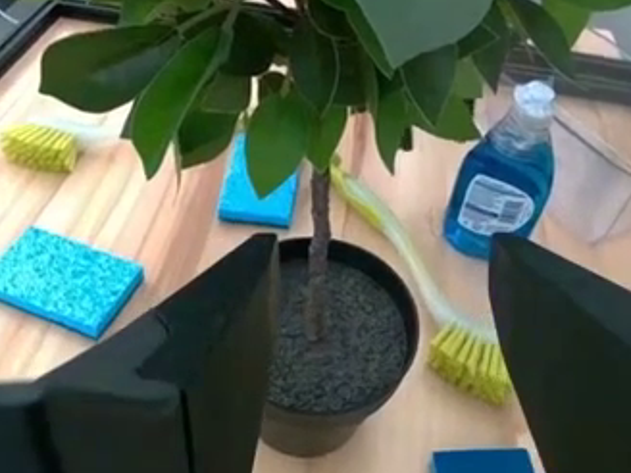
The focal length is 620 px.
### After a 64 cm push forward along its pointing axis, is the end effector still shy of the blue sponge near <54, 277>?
no

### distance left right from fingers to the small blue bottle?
12.3 cm right

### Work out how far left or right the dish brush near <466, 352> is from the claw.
8.3 cm right

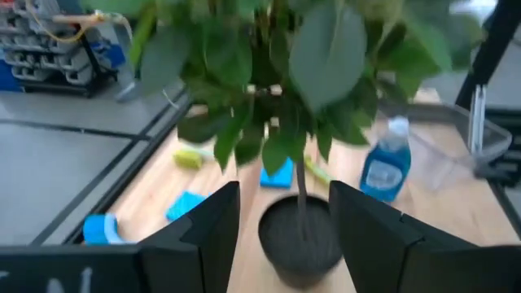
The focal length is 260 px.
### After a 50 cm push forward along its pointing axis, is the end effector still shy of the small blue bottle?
no

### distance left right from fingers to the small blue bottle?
20.1 cm right

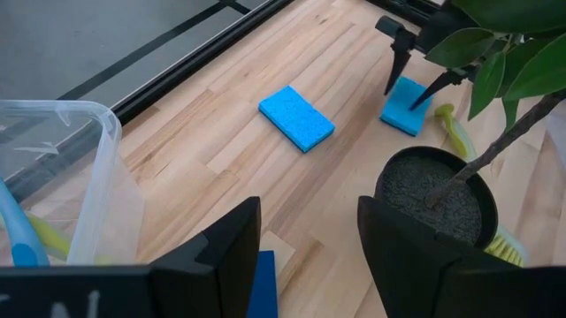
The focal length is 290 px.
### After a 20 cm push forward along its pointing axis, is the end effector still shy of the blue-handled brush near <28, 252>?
no

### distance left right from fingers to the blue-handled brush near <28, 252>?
22.6 cm left

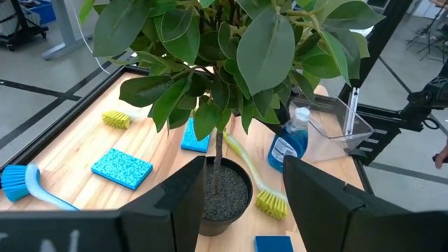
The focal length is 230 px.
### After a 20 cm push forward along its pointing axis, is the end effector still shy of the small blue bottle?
yes

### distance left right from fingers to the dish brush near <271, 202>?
7.6 cm right

